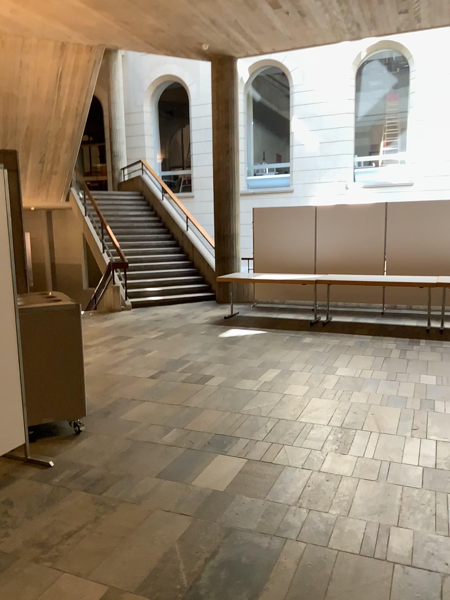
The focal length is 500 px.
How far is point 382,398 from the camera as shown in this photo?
14.4 ft

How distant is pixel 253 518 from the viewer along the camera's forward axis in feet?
8.71

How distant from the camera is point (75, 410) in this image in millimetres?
3893

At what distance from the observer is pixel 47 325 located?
11.9 ft

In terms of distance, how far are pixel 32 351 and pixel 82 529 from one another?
137cm

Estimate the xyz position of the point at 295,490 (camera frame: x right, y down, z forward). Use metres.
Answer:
(0.42, 1.15, 2.94)

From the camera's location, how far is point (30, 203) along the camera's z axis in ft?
16.1

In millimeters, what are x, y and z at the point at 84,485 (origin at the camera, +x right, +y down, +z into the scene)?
(-849, 1166, 3039)

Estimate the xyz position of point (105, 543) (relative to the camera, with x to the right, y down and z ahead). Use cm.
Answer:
(-59, 124, 247)

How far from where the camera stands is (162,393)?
15.4 feet

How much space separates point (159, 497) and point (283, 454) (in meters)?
0.94

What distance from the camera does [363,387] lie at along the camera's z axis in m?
4.68

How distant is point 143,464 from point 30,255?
2.66 m

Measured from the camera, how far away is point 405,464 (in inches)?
126

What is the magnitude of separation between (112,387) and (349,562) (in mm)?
3128

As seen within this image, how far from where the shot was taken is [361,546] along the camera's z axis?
241cm

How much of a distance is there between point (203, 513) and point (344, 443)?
4.22 feet

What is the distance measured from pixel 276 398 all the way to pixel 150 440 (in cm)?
131
